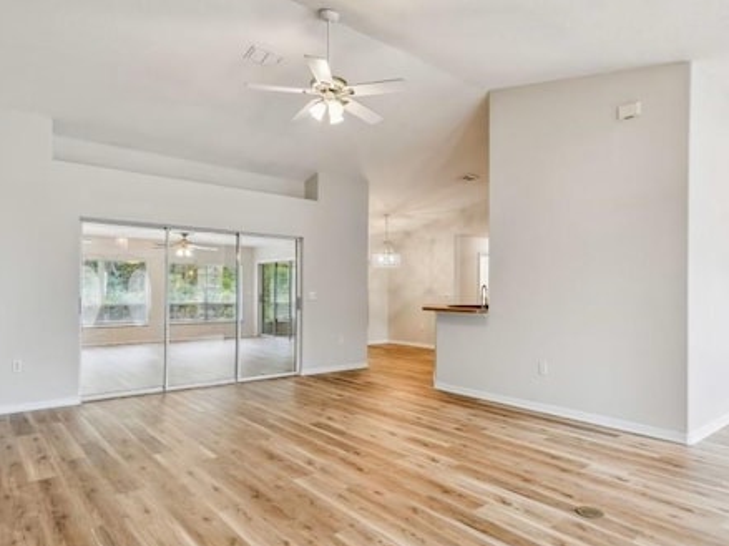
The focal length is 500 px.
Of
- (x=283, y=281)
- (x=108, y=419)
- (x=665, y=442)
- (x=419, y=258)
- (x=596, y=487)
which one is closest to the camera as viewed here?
(x=596, y=487)

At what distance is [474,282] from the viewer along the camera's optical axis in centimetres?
1046

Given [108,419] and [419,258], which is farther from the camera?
[419,258]

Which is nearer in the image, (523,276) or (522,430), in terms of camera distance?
(522,430)

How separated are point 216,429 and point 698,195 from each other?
474 cm

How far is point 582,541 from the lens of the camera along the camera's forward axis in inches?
97.7

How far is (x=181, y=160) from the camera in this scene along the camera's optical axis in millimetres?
6692

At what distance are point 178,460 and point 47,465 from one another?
0.91 meters

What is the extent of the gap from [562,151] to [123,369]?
6.22 metres

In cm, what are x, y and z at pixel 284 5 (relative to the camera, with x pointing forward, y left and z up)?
(403, 62, 211)

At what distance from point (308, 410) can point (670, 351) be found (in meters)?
3.50

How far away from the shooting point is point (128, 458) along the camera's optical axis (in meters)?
3.79

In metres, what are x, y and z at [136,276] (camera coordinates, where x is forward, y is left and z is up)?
(7.25, 3.24, -0.06)

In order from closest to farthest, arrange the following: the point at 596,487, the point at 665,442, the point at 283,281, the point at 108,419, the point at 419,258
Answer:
1. the point at 596,487
2. the point at 665,442
3. the point at 108,419
4. the point at 283,281
5. the point at 419,258

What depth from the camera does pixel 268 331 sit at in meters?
7.84

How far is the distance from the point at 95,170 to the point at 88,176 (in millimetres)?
104

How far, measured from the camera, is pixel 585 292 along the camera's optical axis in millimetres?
4728

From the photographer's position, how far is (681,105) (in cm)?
418

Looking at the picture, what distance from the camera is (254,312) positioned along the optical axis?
774cm

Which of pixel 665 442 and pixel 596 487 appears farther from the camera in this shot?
pixel 665 442

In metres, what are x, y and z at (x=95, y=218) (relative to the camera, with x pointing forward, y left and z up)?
(5.67, 2.97, 0.60)

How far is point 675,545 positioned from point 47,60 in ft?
19.1

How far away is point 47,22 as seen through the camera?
161 inches
